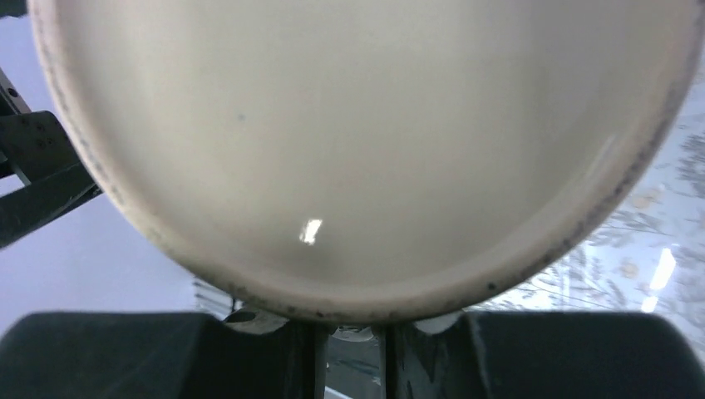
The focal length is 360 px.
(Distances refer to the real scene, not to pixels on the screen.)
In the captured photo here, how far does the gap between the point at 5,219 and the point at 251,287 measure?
177 mm

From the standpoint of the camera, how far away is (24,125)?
0.689ft

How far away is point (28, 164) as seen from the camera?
204 millimetres

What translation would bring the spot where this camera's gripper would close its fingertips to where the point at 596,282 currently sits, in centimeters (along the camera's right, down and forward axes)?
(22.7, 5.6, 18.5)

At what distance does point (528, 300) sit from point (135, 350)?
410 mm

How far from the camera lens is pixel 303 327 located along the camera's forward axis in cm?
7.6

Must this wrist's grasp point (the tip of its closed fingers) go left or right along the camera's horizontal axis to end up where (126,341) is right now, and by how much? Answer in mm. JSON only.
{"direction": "left", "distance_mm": 20}

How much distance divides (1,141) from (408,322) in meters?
0.25

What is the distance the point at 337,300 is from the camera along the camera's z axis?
7.2cm

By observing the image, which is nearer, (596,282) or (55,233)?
(596,282)

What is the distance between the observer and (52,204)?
19.0 centimetres

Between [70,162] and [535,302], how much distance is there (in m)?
0.42

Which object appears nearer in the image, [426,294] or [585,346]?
[585,346]

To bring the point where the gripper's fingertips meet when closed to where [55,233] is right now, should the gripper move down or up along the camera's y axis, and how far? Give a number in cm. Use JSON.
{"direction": "down", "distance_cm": 4.2}

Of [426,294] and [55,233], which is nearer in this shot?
[426,294]

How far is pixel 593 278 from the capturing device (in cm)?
33.5

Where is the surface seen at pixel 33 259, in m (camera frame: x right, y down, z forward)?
(-0.623, 0.109, 0.688)

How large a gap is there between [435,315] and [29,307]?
0.92 metres

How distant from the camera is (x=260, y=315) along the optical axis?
2.91 inches

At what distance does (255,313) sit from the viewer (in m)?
0.07

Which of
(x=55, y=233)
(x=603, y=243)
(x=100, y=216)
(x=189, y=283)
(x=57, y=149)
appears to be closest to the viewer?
(x=57, y=149)

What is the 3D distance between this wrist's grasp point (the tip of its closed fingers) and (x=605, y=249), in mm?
290

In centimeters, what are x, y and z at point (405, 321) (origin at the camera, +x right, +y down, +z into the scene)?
(1.0, 2.3, 7.1)

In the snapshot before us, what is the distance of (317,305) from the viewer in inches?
2.82

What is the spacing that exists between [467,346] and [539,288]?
379 millimetres

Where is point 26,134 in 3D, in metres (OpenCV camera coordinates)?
(-0.194, -0.041, 0.209)

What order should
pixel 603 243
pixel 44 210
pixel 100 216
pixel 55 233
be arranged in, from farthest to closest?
pixel 100 216, pixel 55 233, pixel 603 243, pixel 44 210
